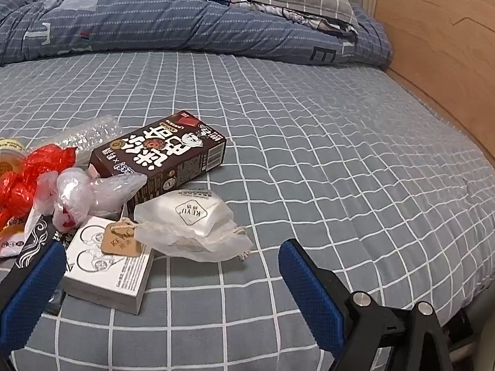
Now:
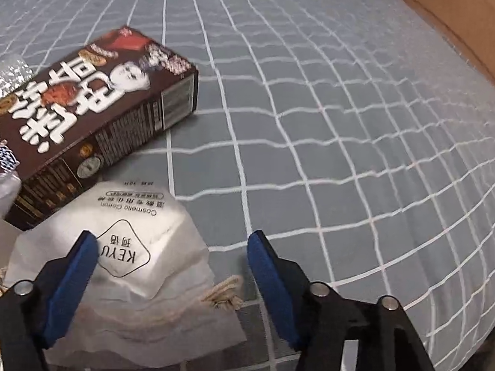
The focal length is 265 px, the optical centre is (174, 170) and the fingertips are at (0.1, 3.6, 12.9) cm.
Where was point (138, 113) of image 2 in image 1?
[197, 158]
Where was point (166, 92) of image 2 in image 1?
[211, 149]
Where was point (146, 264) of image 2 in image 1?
[204, 217]
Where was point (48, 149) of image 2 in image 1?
[154, 169]
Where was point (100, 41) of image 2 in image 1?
[170, 118]
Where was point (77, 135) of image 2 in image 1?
[169, 164]
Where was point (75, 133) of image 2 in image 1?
[168, 163]
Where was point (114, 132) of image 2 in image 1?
[185, 166]
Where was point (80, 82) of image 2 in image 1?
[165, 139]
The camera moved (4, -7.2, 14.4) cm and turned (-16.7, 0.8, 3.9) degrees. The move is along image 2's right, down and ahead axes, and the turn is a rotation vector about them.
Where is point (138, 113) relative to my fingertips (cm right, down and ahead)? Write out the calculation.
Match in image 1: (197, 158)
Lens distortion: small
Without the rotation = (197, 158) rotated by (16.7, -0.8, -3.9) degrees = (191, 76)
Shift in x = 191 - 138 = 53 px
Pixels from centre = 191 - 174 = 17 px
Depth = (focal length * move right - pixels from centre * move ahead) / shift = (265 * 4 - 17 * 14.4) / 53 = (1060 - 244.8) / 53 = 815.2 / 53 = 15.4 cm
Right of the camera = (x - centre x) * depth / focal length = (138 - 174) * 15.4 / 265 = -2.1 cm
Down from the camera = (y - centre y) * depth / focal length = (113 - 170) * 15.4 / 265 = -3.3 cm
Offset = (right, down, depth) - fingertips = (-2.1, -3.3, 15.4) - (0.1, 3.6, 12.9) = (-2.2, -6.9, 2.5) cm
Between the fingers? no
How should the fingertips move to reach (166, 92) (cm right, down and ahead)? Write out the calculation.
Match in image 1: (211, 149)
Lens distortion: small
Without the rotation = (211, 149) rotated by (16.7, -0.8, -3.9) degrees = (205, 65)
Shift in x = 205 - 166 = 39 px
Pixels from centre = 205 - 174 = 31 px
Depth = (focal length * move right - pixels from centre * move ahead) / shift = (265 * 4 - 31 * 14.4) / 39 = (1060 - 446.4) / 39 = 613.6 / 39 = 15.7 cm
Right of the camera: about -0.5 cm
Down from the camera: about -4.8 cm
Offset = (right, down, depth) - fingertips = (-0.5, -4.8, 15.7) - (0.1, 3.6, 12.9) = (-0.6, -8.4, 2.8) cm
Between the fingers? no
